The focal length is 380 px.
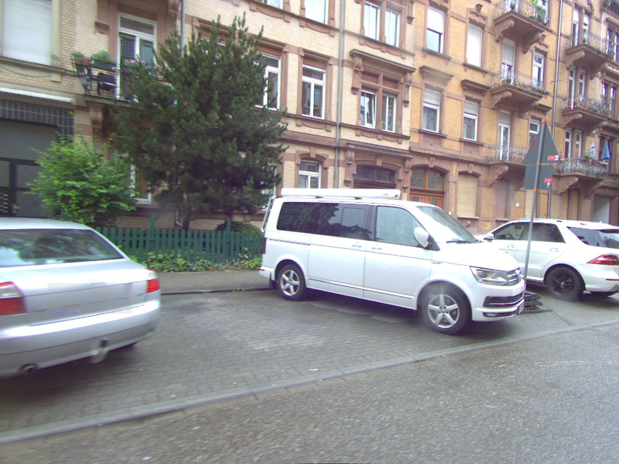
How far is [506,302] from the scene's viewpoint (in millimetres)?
5236

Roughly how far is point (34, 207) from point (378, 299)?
10647 mm

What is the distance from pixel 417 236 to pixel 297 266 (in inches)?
99.5

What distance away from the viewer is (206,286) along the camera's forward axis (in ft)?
25.8

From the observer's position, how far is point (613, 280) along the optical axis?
299 inches

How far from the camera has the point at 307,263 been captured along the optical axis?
22.7 feet

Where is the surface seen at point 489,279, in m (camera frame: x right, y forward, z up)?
(2.56, 5.26, -0.65)

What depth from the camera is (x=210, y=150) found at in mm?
9785

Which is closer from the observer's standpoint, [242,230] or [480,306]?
[480,306]

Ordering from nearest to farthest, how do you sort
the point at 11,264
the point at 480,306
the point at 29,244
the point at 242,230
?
the point at 11,264 → the point at 29,244 → the point at 480,306 → the point at 242,230

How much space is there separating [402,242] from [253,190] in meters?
6.85

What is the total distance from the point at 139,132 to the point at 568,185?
80.9ft

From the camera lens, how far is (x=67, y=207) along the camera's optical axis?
8.57 metres

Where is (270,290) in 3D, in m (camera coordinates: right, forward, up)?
(-0.80, 7.96, -1.18)

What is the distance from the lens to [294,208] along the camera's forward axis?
7.37 metres

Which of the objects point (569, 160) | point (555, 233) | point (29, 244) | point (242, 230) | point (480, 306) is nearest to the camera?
point (29, 244)

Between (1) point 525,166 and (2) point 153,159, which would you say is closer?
(1) point 525,166

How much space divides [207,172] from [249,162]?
4.09ft

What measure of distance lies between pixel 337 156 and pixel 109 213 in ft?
28.9

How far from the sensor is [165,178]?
10.5m

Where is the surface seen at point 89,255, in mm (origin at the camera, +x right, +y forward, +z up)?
(-1953, 3532, -201)

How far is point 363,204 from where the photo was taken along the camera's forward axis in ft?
21.0

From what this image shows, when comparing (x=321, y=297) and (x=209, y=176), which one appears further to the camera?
(x=209, y=176)
